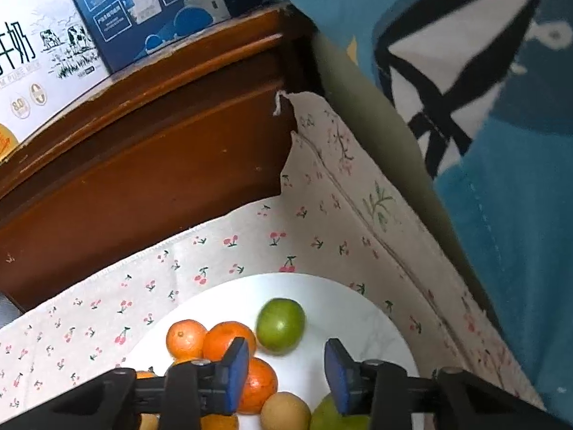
Question: Is the 0.7 inches opening of the gripper wide enough for the green fruit at (281, 319)? Answer in JSON.
Answer: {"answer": false}

Question: So if the white plate at (337, 312) were to go to where the green fruit at (281, 319) is, what's that move in the camera's left/right, up/down and forward/back? [inches] Use signs: + is right and up and forward. Answer in JSON.
Answer: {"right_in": -1.4, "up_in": -0.1, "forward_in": -0.6}

